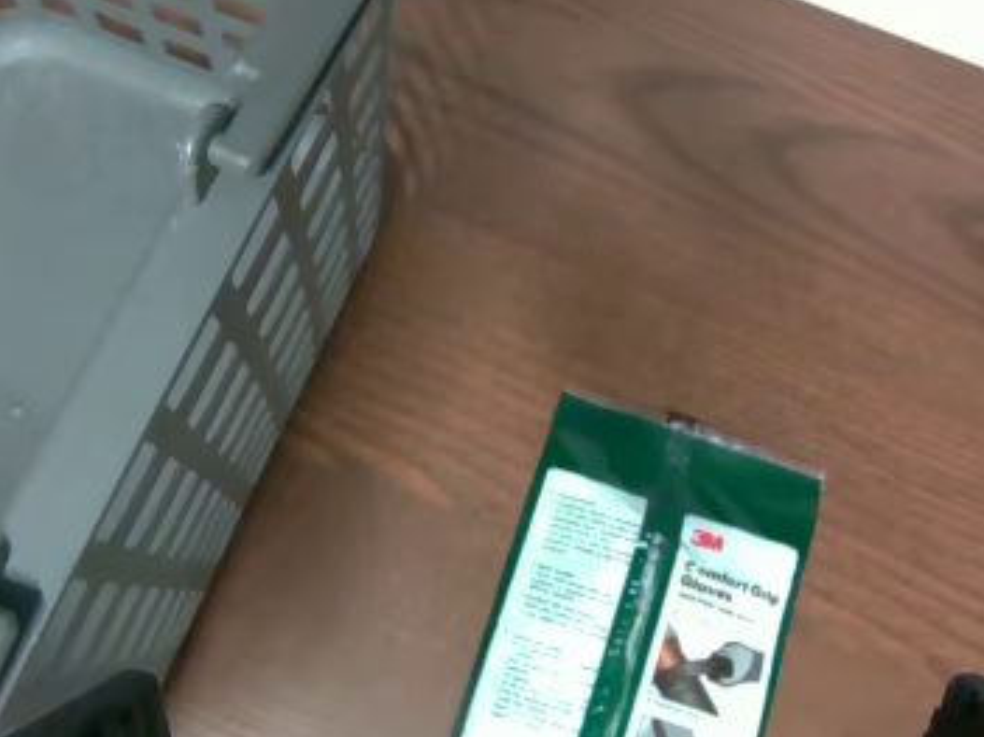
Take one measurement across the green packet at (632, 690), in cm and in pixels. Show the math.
Physical size ≈ 13.5 cm
Edges: (484, 645), (762, 731)
Size in the image = √((762 - 484)² + (731 - 645)²) = 291 px
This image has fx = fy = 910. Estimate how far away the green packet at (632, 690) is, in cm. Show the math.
Distance = focal length × physical size / size in the image = 910 × 13.5 / 291 = 42.2 cm
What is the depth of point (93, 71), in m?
0.456
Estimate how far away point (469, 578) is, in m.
0.433
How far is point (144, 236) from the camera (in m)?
0.438
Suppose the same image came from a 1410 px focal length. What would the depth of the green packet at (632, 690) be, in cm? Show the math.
Distance = focal length × physical size / size in the image = 1410 × 13.5 / 291 = 65.4 cm
